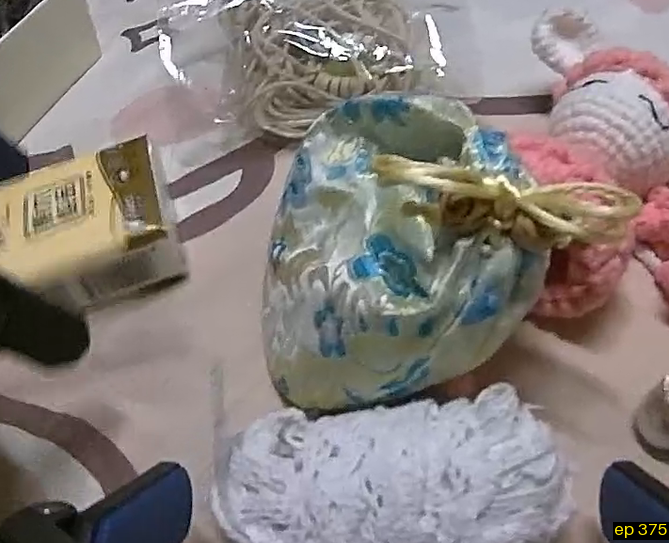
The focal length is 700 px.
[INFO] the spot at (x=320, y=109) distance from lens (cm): 25.6
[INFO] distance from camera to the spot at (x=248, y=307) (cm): 21.8
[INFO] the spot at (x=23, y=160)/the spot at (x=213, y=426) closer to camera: spot at (x=213, y=426)
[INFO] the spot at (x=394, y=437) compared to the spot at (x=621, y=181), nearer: spot at (x=394, y=437)
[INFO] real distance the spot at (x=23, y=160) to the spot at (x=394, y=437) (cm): 16.4
